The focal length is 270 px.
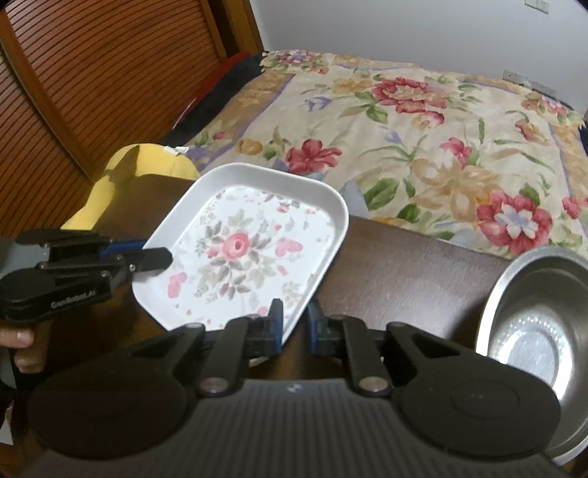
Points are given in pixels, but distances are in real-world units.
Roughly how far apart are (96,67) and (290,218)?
2.615 feet

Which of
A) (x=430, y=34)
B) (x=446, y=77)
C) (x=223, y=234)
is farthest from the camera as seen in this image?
(x=430, y=34)

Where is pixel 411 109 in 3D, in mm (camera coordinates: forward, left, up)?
(692, -344, 395)

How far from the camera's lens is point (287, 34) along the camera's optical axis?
1602mm

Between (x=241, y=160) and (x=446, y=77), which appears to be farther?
(x=446, y=77)

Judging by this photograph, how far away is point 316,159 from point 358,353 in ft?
2.029

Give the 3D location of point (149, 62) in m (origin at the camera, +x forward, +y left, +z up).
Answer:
(0.645, 0.477, 0.583)

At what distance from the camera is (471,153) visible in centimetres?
56.9

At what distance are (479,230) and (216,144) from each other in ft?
2.302

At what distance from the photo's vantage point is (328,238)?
17.9 centimetres

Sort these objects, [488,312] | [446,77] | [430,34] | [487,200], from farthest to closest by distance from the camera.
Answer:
[430,34] > [446,77] > [487,200] > [488,312]

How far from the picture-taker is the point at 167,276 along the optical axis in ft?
0.630

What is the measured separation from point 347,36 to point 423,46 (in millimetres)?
522

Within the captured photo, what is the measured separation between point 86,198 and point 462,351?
910 millimetres

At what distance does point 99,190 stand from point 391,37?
5.985ft

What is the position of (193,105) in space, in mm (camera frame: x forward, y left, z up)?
(834, 365, 486)

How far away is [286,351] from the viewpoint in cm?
15.8

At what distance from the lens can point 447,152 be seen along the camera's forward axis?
579 millimetres

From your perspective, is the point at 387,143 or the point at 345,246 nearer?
the point at 345,246

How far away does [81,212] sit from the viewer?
38.8 centimetres

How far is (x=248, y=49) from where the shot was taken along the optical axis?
164.9cm

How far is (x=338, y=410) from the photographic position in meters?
0.050

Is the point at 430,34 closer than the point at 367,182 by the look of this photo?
No
